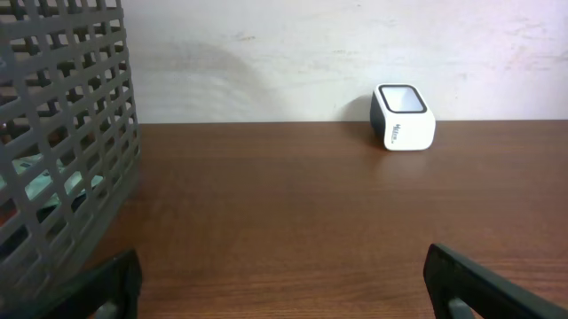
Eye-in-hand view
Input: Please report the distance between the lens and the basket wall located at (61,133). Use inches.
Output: 9.9
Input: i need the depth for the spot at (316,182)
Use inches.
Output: 17.2
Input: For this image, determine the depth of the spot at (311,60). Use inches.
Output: 22.6
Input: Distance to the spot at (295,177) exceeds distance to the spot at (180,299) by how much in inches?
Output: 7.0
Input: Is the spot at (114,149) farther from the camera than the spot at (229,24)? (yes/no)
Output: No.
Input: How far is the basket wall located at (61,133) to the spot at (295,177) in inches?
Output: 11.6
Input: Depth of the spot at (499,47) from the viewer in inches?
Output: 22.7
